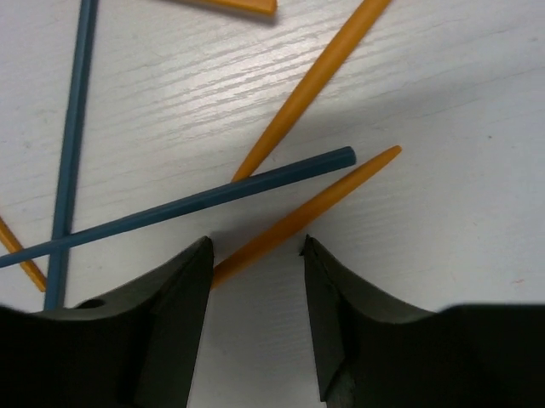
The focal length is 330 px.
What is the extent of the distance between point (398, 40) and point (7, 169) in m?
0.175

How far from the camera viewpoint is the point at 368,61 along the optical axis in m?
0.130

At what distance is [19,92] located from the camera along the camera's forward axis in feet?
0.456

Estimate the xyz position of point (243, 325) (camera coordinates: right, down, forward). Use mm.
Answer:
(-14, 57, 162)

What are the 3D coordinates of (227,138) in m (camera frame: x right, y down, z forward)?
(-0.019, -0.029, 0.140)

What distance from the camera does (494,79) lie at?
12.9 cm

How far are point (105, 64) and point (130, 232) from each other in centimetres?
7.2

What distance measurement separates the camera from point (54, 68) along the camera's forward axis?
136 mm

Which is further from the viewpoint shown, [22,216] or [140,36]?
[22,216]

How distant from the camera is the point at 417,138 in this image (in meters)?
0.136

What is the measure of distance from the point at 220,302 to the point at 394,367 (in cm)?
11.9

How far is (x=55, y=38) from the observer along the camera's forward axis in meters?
0.133

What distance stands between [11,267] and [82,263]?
36mm

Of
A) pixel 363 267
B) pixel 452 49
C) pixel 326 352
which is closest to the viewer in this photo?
pixel 326 352

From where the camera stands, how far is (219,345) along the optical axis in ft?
0.543

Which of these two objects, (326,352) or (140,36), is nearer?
(326,352)

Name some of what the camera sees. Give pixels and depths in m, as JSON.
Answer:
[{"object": "dk-blue stick", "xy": [213, 200], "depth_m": 0.144}, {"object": "tapered orange handle", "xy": [341, 183], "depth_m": 0.141}, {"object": "plain orange stick", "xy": [315, 81], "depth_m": 0.129}]

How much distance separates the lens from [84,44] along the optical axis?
13.2 centimetres
